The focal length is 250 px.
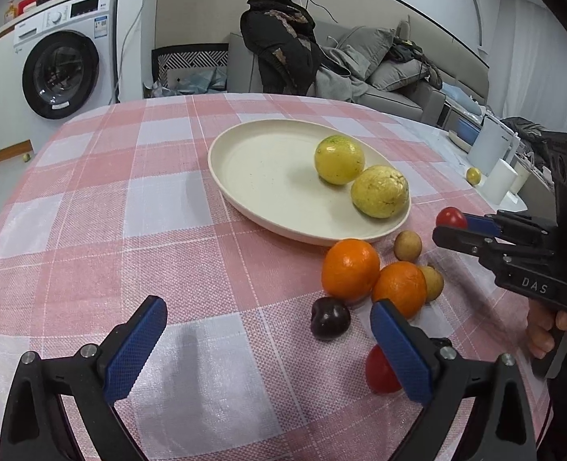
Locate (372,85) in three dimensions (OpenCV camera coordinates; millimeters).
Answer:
(684, -1080, 1564)

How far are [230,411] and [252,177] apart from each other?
0.757 feet

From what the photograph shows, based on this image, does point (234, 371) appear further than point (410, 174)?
No

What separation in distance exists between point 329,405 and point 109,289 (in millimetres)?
179

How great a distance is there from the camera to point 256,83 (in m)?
1.165

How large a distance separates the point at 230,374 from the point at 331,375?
0.221ft

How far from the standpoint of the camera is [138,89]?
3.779 feet

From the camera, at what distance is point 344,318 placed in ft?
0.517

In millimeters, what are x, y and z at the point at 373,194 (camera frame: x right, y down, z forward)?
(87, -35, 229)

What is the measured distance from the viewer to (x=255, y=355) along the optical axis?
0.149m

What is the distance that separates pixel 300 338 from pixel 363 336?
51mm

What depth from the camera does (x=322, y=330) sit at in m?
0.154

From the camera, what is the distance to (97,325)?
132 millimetres

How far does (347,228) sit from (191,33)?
87.64 inches

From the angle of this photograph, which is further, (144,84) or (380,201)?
(144,84)

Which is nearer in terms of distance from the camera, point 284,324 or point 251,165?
point 284,324

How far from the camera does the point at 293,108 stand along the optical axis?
1.592 feet

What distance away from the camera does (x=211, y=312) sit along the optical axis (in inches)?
6.47

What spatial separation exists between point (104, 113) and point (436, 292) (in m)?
0.604

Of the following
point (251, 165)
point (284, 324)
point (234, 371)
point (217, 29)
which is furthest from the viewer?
point (217, 29)

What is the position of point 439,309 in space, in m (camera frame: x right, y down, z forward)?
(0.153, 0.077, 0.198)

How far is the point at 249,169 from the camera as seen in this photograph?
0.282 metres

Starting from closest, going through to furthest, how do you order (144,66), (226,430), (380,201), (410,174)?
(226,430), (380,201), (410,174), (144,66)
